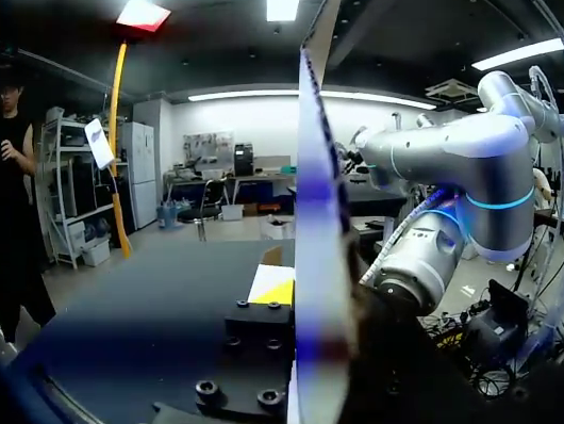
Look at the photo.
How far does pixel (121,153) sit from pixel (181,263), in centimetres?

369.6

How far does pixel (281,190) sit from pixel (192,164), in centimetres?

208.6

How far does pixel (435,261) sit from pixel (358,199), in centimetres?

117.9

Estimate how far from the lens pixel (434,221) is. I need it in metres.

0.242

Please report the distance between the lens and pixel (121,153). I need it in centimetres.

304.7

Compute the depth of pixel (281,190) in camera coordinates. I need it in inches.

181.5

